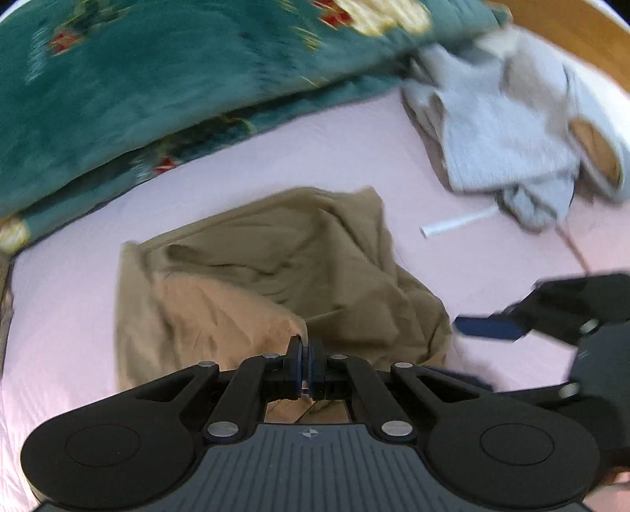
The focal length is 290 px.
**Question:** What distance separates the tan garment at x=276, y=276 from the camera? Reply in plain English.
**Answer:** The camera's distance to the tan garment at x=276, y=276 comes out to 14 inches.

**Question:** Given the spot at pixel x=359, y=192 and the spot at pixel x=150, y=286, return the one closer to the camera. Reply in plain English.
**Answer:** Comparing the spot at pixel x=359, y=192 with the spot at pixel x=150, y=286, the nearer to the camera is the spot at pixel x=150, y=286.

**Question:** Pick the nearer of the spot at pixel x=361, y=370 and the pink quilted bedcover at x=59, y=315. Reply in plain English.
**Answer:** The spot at pixel x=361, y=370 and the pink quilted bedcover at x=59, y=315 differ in depth, and the closer of them is the spot at pixel x=361, y=370.

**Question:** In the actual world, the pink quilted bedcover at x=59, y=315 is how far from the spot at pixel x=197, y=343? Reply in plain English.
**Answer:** The direct distance between the pink quilted bedcover at x=59, y=315 and the spot at pixel x=197, y=343 works out to 10 inches.

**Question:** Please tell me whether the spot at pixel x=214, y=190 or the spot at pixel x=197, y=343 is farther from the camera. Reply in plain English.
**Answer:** Of the pair the spot at pixel x=214, y=190 and the spot at pixel x=197, y=343, the one farther out is the spot at pixel x=214, y=190.

